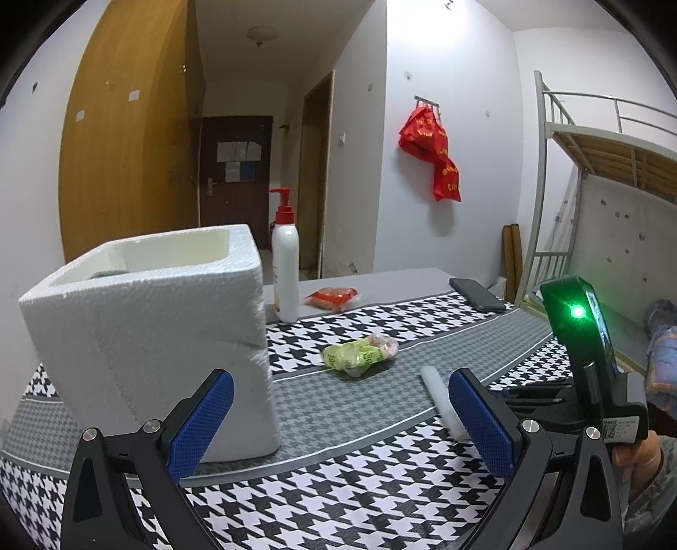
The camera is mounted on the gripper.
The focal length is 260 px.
Question: How far away from the viewer does the point at <304, 183> sit, in centimeters? Return JSON.
Answer: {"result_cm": 263}

Question: How far is the point at <359, 114> located from the point at <295, 114>, in centimeters? Return JSON.
Answer: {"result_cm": 174}

Question: How far back from the lens is the point at <491, 155>, in centimeters? Return JSON.
Answer: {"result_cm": 159}

Question: Which is at a greater distance from the camera, the point at <295, 114> or the point at <395, 195>? Return JSON.
Answer: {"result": "point at <295, 114>"}

